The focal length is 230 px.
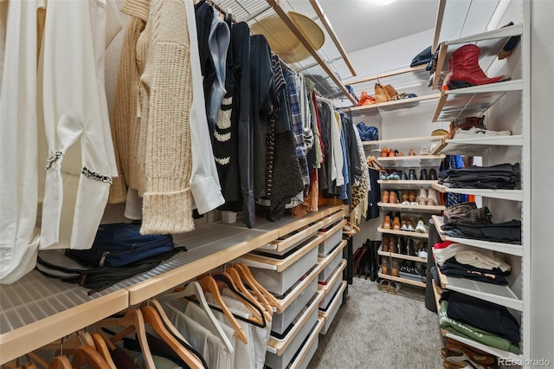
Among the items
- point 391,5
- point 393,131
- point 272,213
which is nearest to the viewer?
point 272,213

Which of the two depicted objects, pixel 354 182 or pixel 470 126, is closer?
pixel 470 126

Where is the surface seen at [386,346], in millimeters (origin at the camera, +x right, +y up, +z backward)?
(770, -1142, -1619)

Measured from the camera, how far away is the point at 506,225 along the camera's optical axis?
1079 mm

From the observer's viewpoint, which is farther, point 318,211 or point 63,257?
point 318,211

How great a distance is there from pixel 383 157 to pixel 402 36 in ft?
5.01

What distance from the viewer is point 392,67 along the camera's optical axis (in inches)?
112

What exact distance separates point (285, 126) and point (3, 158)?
2.43 ft

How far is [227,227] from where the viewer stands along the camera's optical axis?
109 cm

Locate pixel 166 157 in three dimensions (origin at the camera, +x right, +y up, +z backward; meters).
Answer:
(-0.24, 0.06, -0.50)

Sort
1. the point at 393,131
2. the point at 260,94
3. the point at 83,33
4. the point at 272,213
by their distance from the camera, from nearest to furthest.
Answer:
the point at 83,33 < the point at 260,94 < the point at 272,213 < the point at 393,131

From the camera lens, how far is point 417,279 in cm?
233

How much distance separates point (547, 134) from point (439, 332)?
1.62m

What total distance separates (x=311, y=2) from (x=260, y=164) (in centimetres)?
104

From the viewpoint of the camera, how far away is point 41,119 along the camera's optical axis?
1.40ft

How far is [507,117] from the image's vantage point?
1254 mm

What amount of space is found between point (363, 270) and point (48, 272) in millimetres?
2827

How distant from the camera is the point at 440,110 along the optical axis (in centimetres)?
147

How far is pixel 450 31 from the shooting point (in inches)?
57.9

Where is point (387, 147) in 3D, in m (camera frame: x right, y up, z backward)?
(1.36, 0.45, -2.83)

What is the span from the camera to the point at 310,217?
1.29m

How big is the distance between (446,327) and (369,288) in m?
1.32

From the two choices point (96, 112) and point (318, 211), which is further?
point (318, 211)
